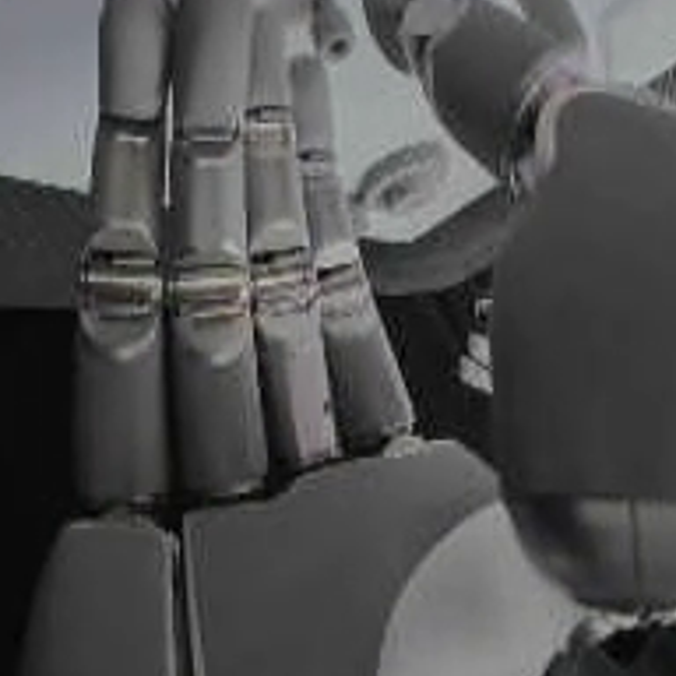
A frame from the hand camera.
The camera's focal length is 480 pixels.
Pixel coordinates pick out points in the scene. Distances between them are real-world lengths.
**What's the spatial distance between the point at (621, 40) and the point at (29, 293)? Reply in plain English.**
The 3D distance between the point at (621, 40) and the point at (29, 293) comes to 16 inches.

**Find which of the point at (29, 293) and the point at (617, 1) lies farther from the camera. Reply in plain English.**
Of the point at (29, 293) and the point at (617, 1), the one sitting further away is the point at (29, 293).

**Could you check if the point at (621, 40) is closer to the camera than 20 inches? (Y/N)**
Y.

